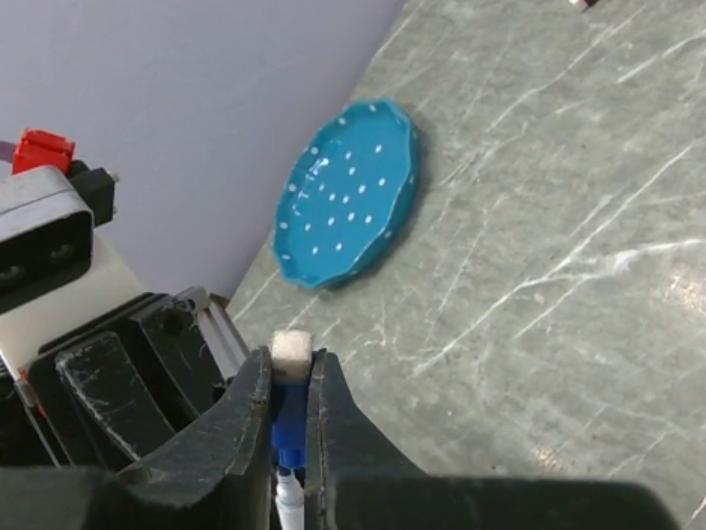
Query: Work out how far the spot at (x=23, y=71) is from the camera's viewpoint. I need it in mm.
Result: Close to 542 millimetres.
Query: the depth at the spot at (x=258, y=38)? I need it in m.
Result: 0.627 metres or so.
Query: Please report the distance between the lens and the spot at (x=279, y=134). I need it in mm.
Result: It's about 678 millimetres away.
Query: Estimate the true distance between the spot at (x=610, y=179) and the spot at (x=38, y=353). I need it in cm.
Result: Around 34.3 centimetres, point to point.
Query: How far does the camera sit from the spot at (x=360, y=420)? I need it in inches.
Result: 3.8 inches or so.
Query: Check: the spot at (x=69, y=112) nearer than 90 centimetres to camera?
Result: Yep.
